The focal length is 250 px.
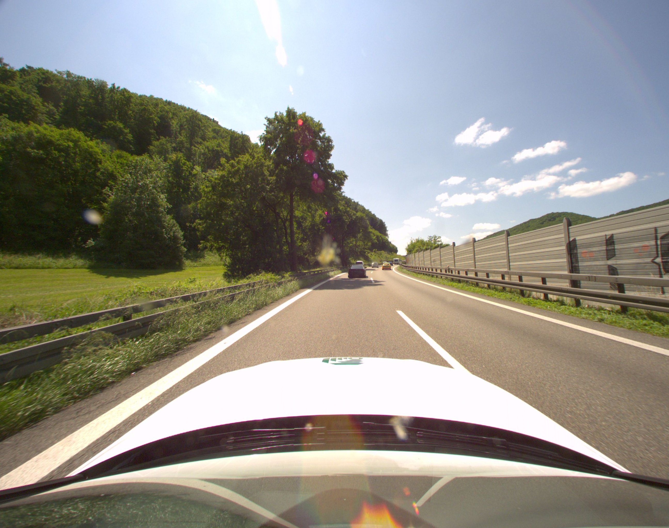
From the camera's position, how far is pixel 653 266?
726cm

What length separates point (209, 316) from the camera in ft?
19.4

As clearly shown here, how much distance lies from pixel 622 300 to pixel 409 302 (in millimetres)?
5642

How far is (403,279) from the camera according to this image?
2234 centimetres

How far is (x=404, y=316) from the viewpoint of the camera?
7.24 m

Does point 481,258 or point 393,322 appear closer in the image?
point 393,322

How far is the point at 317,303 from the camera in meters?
9.74

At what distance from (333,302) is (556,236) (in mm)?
9848

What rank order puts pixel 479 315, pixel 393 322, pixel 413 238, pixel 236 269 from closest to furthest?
pixel 393 322, pixel 479 315, pixel 236 269, pixel 413 238

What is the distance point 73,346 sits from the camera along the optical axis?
330 centimetres

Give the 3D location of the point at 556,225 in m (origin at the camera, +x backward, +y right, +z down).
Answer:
(-10.59, 9.19, -1.56)

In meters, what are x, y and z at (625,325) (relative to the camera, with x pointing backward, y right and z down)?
(-5.85, 6.69, 1.45)

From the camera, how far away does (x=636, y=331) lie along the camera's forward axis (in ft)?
18.2

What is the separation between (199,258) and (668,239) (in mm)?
54744

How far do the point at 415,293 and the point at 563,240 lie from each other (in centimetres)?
633

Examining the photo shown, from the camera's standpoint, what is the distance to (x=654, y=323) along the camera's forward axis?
549 cm

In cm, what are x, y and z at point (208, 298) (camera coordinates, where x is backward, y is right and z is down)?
(-697, -363, 100)

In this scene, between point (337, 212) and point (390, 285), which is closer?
point (390, 285)

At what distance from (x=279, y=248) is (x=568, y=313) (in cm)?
2093

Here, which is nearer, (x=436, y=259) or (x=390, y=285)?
(x=390, y=285)

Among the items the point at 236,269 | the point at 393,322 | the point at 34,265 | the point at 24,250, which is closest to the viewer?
the point at 393,322

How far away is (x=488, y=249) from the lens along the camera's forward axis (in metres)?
16.1

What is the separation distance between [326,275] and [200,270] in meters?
25.9
